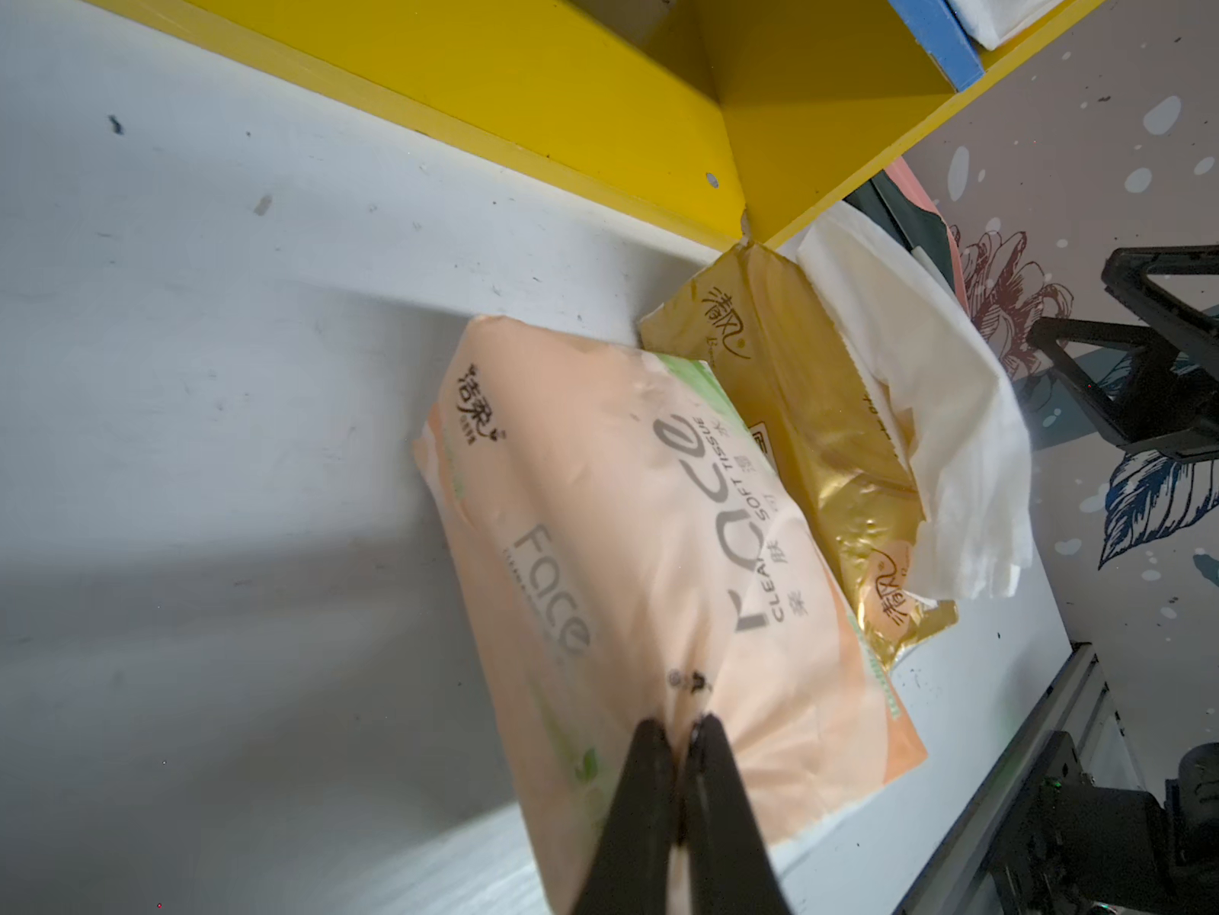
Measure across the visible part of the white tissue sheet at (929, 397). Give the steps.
True size: about 12.8 cm
Edge pixels: (872, 221), (994, 595)
Size in pixels = sqrt((994 - 872)^2 + (595 - 221)^2) = 393 px
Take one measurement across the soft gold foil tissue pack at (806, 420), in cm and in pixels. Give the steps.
True size: about 16.1 cm
Edge pixels: (697, 275), (956, 619)
Size in pixels = sqrt((956 - 697)^2 + (619 - 275)^2) = 431 px
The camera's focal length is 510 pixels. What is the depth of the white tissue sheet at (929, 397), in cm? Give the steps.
Depth = focal length * true size / size in pixels = 510 * 12.8 / 393 = 16.6 cm
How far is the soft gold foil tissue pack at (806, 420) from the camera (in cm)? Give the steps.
Depth = focal length * true size / size in pixels = 510 * 16.1 / 431 = 19.1 cm
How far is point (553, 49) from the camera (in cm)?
24.0
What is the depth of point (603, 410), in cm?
12.4
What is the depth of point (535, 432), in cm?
11.5
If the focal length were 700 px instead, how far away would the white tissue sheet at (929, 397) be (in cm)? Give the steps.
Depth = focal length * true size / size in pixels = 700 * 12.8 / 393 = 22.8 cm
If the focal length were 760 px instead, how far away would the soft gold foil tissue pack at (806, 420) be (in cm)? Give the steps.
Depth = focal length * true size / size in pixels = 760 * 16.1 / 431 = 28.4 cm
